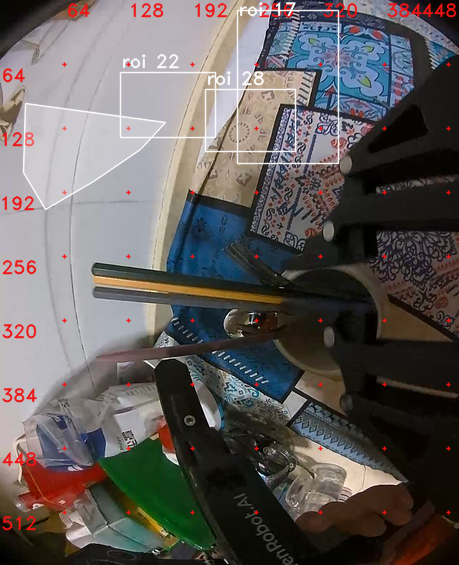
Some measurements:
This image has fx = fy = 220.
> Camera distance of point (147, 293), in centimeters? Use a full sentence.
Point (147, 293) is at a depth of 12.1 cm.
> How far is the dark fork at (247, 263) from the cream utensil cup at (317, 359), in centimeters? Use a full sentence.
A string stretched from the dark fork at (247, 263) to the cream utensil cup at (317, 359) would measure 9.4 cm.
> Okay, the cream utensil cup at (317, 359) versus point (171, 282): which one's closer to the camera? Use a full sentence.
Of the cream utensil cup at (317, 359) and point (171, 282), the camera is closer to point (171, 282).
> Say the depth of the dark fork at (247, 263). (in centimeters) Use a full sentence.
The image puts the dark fork at (247, 263) at a depth of 13.3 cm.
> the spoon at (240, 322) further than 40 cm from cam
nope
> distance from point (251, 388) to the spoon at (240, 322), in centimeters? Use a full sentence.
The real-world distance between point (251, 388) and the spoon at (240, 322) is approximately 19.9 cm.
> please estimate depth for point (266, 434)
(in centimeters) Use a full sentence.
The image puts point (266, 434) at a depth of 29.9 cm.
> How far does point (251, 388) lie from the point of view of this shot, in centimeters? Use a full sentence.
Along the camera's viewing axis, point (251, 388) is 31.7 cm out.
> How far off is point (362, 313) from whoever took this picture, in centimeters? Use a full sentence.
The estimated depth of point (362, 313) from the camera is 6.3 cm.
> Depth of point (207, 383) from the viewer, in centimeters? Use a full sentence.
The depth of point (207, 383) is 29.4 cm.
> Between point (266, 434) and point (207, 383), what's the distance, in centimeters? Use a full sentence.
Going straight from point (266, 434) to point (207, 383) covers 13.9 cm.
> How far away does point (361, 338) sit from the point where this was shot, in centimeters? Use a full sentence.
The camera depth at point (361, 338) is 6.2 cm.
